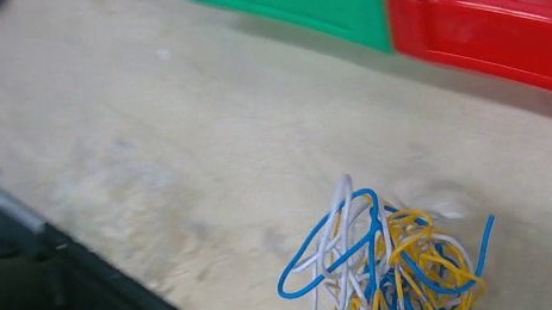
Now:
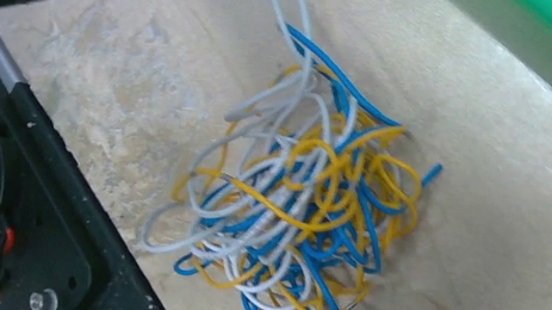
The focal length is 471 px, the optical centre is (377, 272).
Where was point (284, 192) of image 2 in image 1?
moved
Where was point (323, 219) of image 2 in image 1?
moved
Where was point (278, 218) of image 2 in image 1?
moved
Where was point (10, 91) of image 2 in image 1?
[37, 231]
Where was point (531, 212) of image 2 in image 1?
[374, 136]
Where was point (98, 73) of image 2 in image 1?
[93, 190]
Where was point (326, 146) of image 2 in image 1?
moved
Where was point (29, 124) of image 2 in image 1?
[60, 246]
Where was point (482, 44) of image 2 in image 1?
[308, 57]
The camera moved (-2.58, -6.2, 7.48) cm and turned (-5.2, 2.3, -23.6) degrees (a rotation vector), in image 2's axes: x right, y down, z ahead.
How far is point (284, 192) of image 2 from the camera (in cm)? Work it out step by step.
Match in image 1: it moved, so can't triangulate
Estimated depth ~ 14.7 cm
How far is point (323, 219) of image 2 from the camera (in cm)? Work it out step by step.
Match in image 1: it moved, so can't triangulate
Estimated depth ~ 14.9 cm
